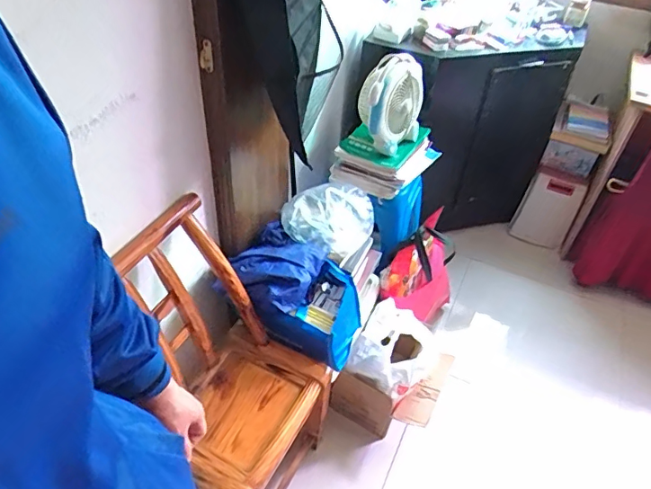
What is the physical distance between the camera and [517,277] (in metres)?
2.09

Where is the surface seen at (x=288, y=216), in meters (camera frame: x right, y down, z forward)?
(-0.107, -0.081, 1.455)

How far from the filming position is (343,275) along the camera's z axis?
4.167ft

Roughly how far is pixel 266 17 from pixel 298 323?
2.179ft

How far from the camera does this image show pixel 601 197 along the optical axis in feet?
5.92

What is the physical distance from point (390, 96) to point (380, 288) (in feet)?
1.85

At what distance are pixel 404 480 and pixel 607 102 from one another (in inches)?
54.31

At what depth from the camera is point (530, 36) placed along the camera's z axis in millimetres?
1565

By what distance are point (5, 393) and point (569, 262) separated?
2093 mm

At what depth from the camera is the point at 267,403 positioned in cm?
118.0

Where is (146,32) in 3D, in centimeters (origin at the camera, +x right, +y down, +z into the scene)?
(-29.3, -34.6, 83.1)

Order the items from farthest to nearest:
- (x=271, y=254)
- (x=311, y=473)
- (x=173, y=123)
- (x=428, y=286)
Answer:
(x=428, y=286) > (x=311, y=473) > (x=271, y=254) > (x=173, y=123)

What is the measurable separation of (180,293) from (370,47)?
3.074 feet

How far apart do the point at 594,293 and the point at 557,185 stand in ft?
1.46

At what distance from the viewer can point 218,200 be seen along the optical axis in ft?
3.95

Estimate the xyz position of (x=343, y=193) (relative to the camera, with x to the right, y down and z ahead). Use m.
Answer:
(0.050, -0.137, 1.375)

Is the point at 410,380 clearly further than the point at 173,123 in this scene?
Yes

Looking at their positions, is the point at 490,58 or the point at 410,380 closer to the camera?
the point at 410,380

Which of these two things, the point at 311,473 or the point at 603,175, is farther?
the point at 603,175

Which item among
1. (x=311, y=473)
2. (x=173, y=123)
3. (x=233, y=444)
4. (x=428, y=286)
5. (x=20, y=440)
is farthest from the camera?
(x=428, y=286)

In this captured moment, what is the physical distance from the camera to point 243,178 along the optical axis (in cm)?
122.0

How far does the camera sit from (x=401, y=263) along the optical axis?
1.55 metres

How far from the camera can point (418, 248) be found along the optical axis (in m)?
1.56
